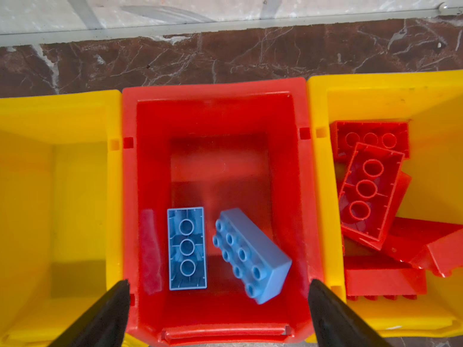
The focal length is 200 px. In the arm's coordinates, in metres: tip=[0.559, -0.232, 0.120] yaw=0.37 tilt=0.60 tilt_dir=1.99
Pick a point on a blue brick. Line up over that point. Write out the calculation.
Blue brick: pixel (260, 263)
Where the gripper would land: (219, 249)
Offset right in the image: about 0.029 m
Offset up in the image: about 0.003 m
Image right, in the arm's axes = (cos(yaw), sin(yaw)) = (cos(0.37), sin(0.37)) = (0.932, 0.362)
Image up, in the arm's axes = (-sin(yaw), cos(yaw)) = (-0.362, 0.932)
Move = offset right * image right + offset up * image up = 0.029 * (0.932, 0.362) + 0.003 * (-0.362, 0.932) = (0.026, 0.013) m
Target = tip + move = (0.559, -0.232) + (0.026, 0.013) = (0.585, -0.219) m
Length of the move = sqrt(0.026^2 + 0.013^2) = 0.029 m
Lined up to begin with (within 0.02 m)? 0.029 >= 0.02, so no
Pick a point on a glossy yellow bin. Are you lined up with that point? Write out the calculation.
Glossy yellow bin: pixel (451, 105)
Where the gripper would land: (219, 249)
Offset right in the image: about 0.168 m
Offset up in the image: about 0.105 m
Image right, in the arm's axes = (cos(yaw), sin(yaw)) = (cos(0.37), sin(0.37)) = (0.932, 0.362)
Image up, in the arm's axes = (-sin(yaw), cos(yaw)) = (-0.362, 0.932)
Move = offset right * image right + offset up * image up = 0.168 * (0.932, 0.362) + 0.105 * (-0.362, 0.932) = (0.119, 0.159) m
Target = tip + move = (0.559, -0.232) + (0.119, 0.159) = (0.678, -0.073) m
Length of the move = sqrt(0.119^2 + 0.159^2) = 0.199 m
Lined up (within 0.02 m)? 0.199 >= 0.02, so no
